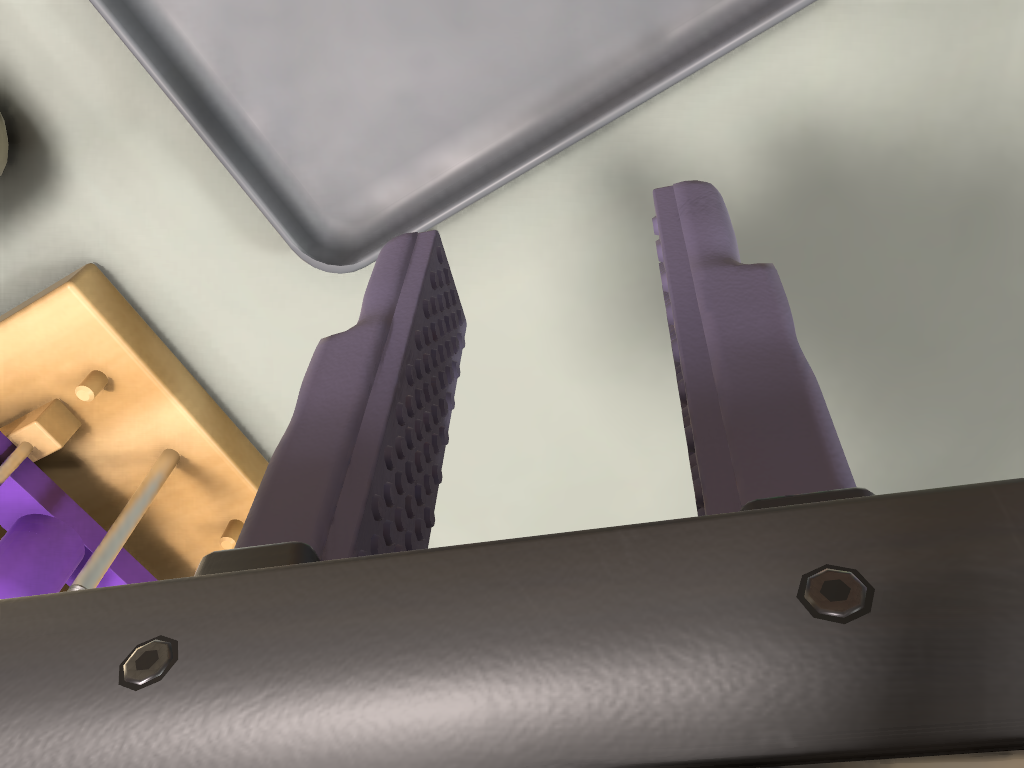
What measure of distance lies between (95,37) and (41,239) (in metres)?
0.07

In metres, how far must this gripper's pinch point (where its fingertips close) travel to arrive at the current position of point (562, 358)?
0.13

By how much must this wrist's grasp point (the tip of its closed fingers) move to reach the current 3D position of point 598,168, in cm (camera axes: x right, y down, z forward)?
(1.7, -3.9, 9.5)

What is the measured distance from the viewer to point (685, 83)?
9.11 inches

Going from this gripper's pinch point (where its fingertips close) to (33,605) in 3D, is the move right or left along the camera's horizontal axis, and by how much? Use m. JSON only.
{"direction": "left", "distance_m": 0.048}

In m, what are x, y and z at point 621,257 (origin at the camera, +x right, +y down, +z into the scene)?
(0.032, -0.037, 0.260)

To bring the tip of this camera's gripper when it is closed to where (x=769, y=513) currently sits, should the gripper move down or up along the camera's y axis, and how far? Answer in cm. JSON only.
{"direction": "down", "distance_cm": 3.1}

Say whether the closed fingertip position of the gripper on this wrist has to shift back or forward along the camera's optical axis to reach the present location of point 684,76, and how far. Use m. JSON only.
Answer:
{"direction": "forward", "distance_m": 0.062}

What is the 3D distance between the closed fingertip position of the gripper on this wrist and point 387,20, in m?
0.11

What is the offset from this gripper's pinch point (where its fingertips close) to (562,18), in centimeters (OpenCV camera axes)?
(0.5, -7.1, 7.0)

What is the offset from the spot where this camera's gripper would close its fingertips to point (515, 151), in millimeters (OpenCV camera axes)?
(-6, -42, 87)

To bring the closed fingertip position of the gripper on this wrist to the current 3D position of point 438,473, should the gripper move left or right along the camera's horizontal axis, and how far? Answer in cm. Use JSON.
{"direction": "left", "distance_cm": 1.8}

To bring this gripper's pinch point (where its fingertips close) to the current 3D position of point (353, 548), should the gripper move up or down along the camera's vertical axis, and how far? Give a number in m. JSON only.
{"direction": "down", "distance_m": 0.039}

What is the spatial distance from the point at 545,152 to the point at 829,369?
11.6 cm

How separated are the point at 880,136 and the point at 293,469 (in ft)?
0.64

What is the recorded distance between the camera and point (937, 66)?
223 mm

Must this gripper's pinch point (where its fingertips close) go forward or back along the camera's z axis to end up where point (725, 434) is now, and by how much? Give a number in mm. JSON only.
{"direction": "back", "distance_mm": 59}

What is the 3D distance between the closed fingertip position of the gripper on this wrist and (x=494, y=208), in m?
0.11

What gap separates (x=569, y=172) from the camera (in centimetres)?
24.7

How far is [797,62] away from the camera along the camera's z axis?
0.23 metres
